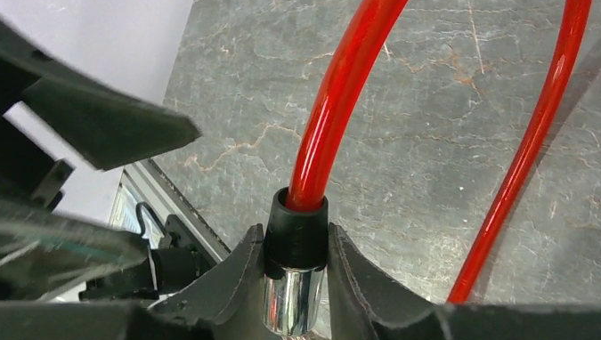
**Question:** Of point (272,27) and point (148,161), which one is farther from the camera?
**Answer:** point (148,161)

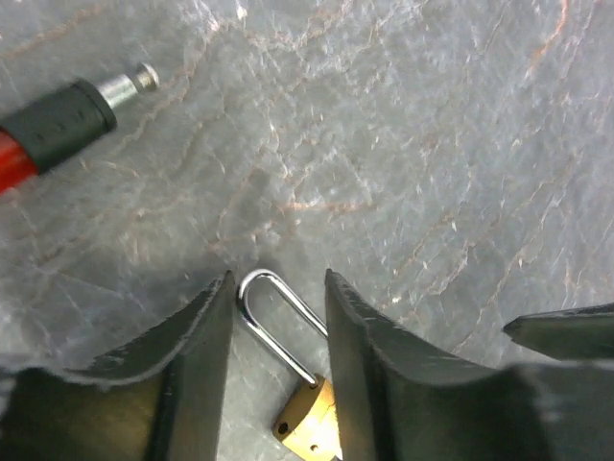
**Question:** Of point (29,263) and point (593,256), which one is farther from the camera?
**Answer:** point (593,256)

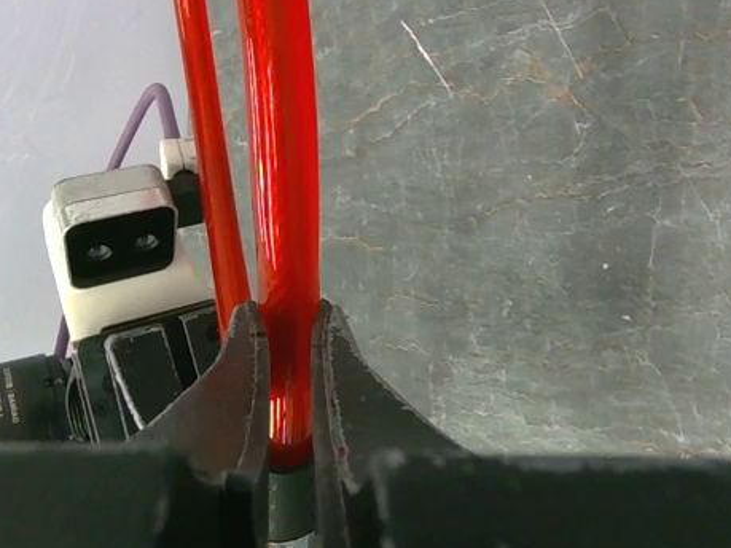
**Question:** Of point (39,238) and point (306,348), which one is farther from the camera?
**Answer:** point (39,238)

